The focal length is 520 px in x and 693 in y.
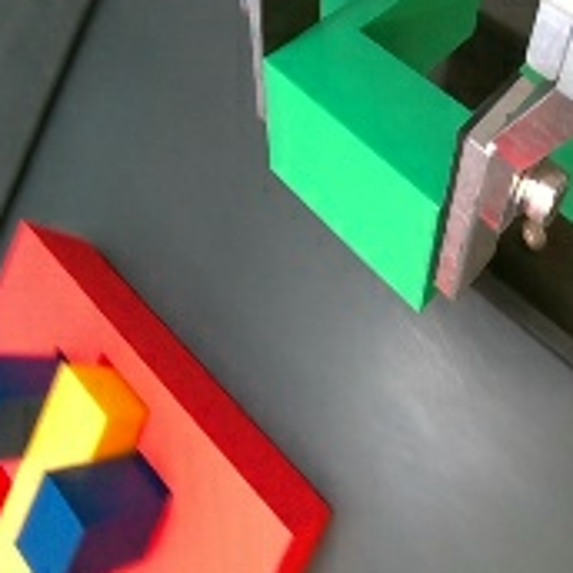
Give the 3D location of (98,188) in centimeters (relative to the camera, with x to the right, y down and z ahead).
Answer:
(-13.8, -5.5, 39.6)

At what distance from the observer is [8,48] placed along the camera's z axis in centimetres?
40.2

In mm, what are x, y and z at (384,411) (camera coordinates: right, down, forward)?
(55, 52, 286)

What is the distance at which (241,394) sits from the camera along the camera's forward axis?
327 mm

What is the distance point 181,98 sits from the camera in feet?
1.211

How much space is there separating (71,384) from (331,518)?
0.149 m

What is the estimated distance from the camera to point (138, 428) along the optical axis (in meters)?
0.288

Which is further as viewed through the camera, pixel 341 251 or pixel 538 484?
pixel 341 251

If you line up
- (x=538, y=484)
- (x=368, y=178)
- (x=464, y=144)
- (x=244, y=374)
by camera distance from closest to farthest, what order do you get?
(x=464, y=144)
(x=368, y=178)
(x=538, y=484)
(x=244, y=374)

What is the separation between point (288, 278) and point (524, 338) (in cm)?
13.8

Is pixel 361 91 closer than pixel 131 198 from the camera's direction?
Yes

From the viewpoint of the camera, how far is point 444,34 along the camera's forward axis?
0.195 m

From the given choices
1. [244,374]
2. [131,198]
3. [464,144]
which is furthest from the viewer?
[131,198]

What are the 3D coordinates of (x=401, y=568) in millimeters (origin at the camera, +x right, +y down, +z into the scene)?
(61, 112, 274)

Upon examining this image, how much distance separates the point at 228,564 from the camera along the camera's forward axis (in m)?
0.259

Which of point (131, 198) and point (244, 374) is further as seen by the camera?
point (131, 198)

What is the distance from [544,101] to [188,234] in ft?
0.932

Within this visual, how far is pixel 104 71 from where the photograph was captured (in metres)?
0.405

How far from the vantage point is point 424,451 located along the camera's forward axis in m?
0.274

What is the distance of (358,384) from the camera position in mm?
294

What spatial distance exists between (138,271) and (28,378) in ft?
0.334

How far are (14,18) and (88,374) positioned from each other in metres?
0.235

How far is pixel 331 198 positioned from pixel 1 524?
0.240 m
